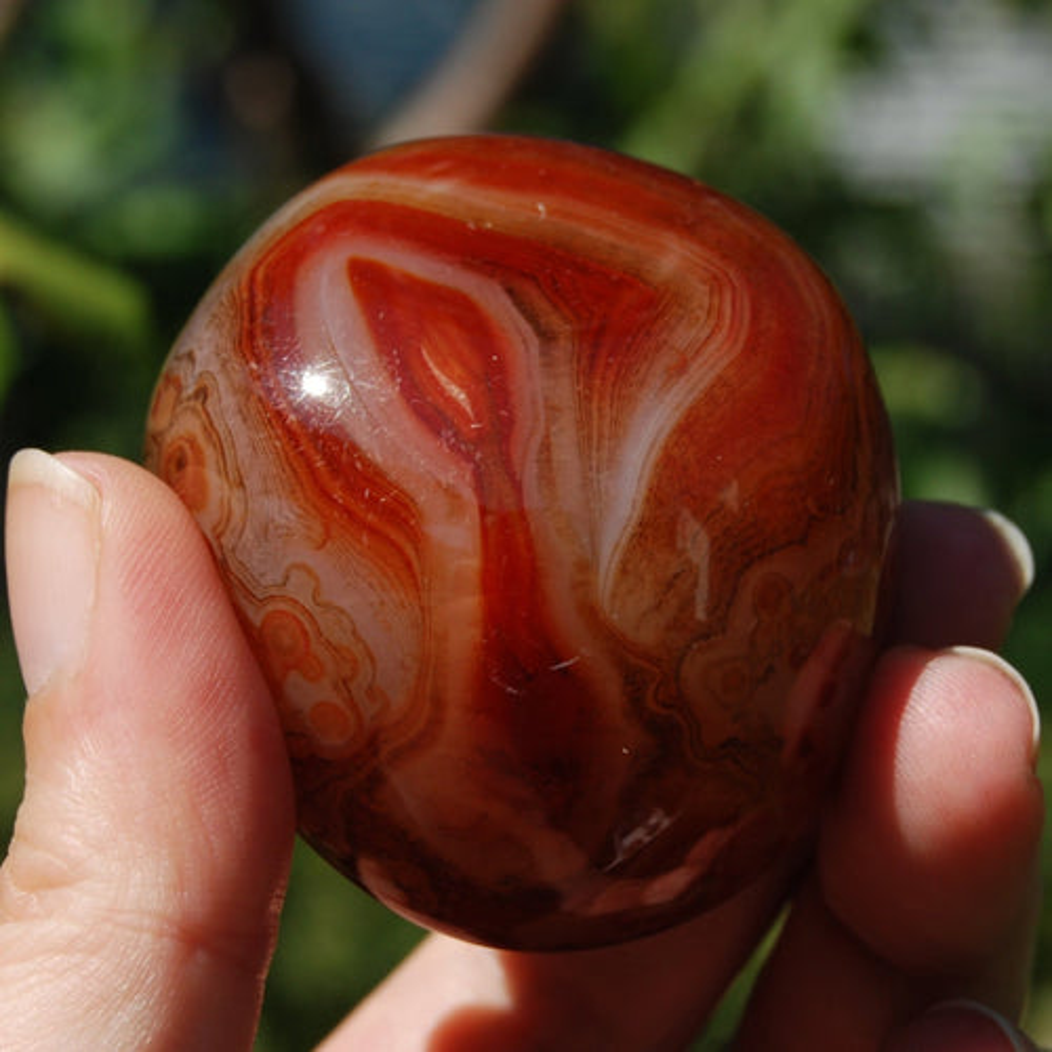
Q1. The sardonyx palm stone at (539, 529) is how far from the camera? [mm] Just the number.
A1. 147

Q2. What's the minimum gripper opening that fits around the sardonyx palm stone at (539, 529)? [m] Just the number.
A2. 0.056

